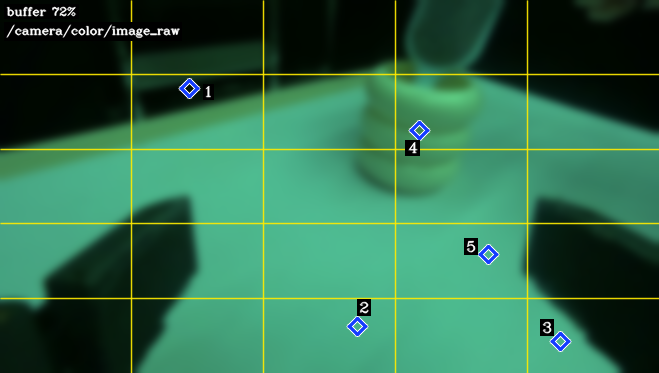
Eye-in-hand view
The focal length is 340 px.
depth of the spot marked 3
Around 21.4 cm.
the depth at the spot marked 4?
Around 28.1 cm.
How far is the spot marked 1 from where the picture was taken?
Around 199.9 cm.
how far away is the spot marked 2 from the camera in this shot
Around 20.7 cm.
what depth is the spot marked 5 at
Around 27.0 cm.
